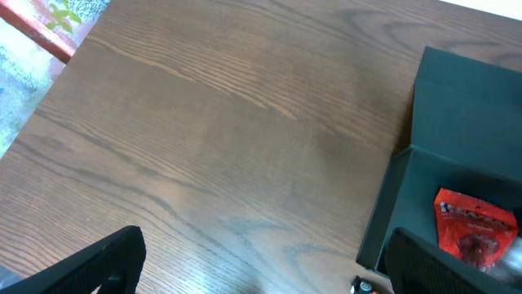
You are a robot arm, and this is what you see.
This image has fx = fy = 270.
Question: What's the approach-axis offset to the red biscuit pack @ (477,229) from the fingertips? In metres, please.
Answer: 0.213 metres or so.

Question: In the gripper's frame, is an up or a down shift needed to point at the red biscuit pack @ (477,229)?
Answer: You'd move down.

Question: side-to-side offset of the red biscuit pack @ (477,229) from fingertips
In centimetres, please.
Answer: Best guess: 30.6 centimetres right.

